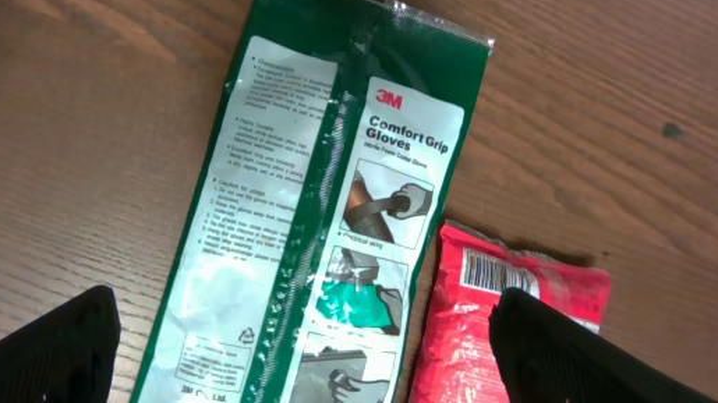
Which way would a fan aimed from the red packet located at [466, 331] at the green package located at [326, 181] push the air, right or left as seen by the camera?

Left.

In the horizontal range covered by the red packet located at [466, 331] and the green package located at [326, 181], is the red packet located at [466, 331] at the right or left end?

Right.

